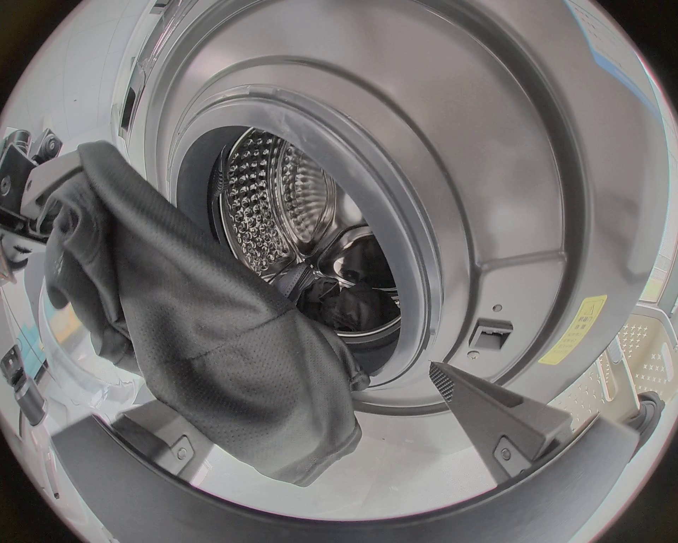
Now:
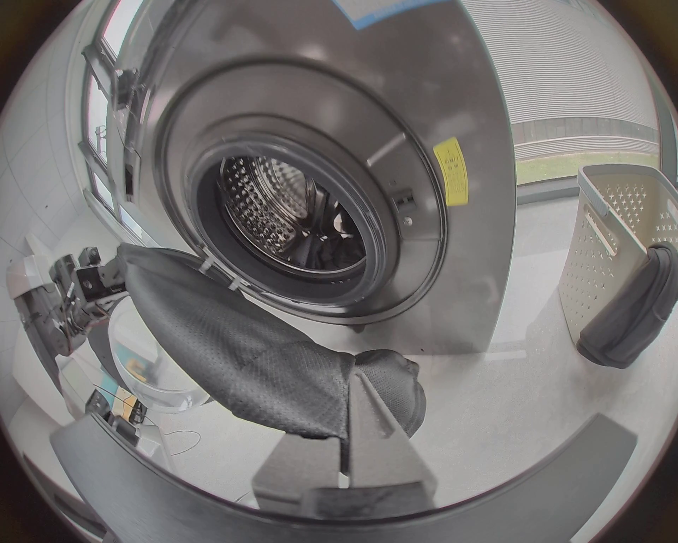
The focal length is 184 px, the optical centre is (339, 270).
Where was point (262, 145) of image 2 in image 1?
[313, 128]
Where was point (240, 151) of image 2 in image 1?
[266, 122]
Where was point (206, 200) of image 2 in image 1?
[195, 178]
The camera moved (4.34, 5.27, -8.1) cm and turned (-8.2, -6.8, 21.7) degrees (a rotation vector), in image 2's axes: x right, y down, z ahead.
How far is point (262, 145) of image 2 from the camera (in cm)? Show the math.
Match in image 1: (313, 128)
Lens distortion: too large to triangulate
Depth by eye ≈ 14.0 cm
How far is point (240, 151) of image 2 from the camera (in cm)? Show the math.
Match in image 1: (266, 122)
Lens distortion: too large to triangulate
Depth by eye ≈ 14.8 cm
